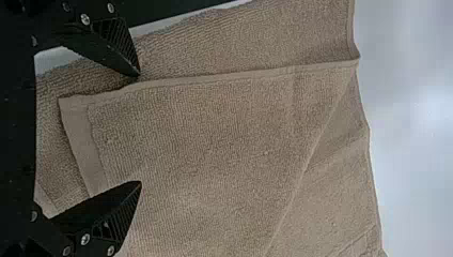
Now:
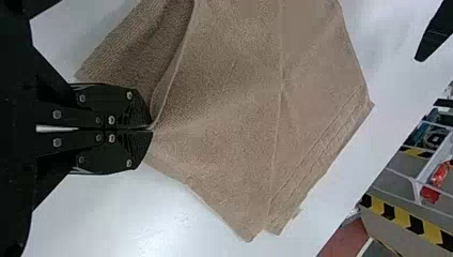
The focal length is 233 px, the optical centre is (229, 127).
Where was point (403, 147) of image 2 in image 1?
out of view
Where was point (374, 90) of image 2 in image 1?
[391, 232]
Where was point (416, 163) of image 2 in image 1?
out of view
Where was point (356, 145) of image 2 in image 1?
out of view
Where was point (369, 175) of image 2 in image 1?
out of view
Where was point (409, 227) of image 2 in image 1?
out of view
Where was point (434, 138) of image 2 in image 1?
out of view
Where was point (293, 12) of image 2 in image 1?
[306, 123]
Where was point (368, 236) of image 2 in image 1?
out of view
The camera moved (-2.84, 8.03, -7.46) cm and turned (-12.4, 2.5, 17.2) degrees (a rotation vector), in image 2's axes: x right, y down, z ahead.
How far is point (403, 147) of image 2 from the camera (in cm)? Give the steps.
In image 1: out of view, so can't triangulate
Depth: about 219.7 cm
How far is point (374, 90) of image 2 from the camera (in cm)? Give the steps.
In image 1: (391, 232)
Lens distortion: small
Corrected for the turn = (391, 232) rotated by (12.4, -2.5, -17.2) degrees = (384, 129)
Shift in y = 129 - 90 = 39 px
Pixels from centre = 129 - 127 = 2 px
Depth = (focal length * move down - pixels from centre * move ahead) / shift = (233 * 8.03 - 2 * (-7.46)) / 39 = (1870.99 - (-14.92)) / 39 = 1885.91 / 39 = 48.4 cm
